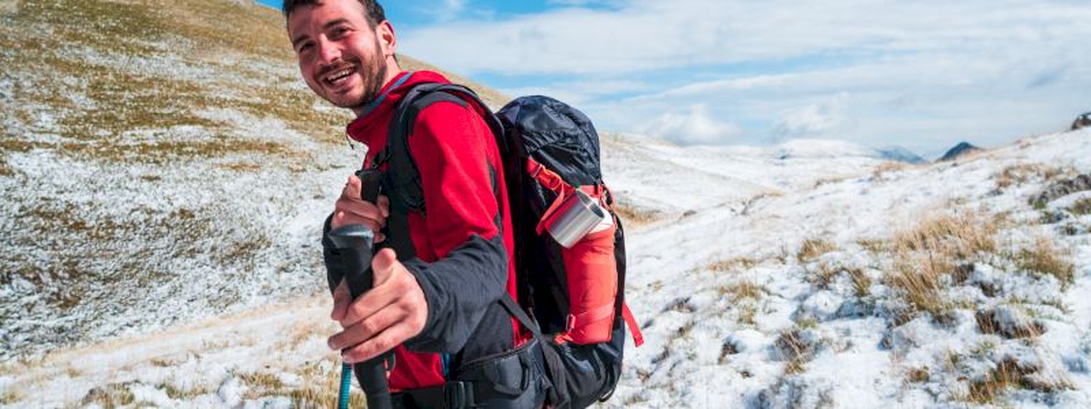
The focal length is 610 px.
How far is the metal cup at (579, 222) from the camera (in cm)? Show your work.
Endpoints: (554, 240), (596, 198)
True span: about 24.6 cm
Apparent span = sqrt((596 - 554)^2 + (240 - 198)^2) = 59 px
Depth = focal length * true span / apparent span = 610 * 24.6 / 59 = 254.3 cm
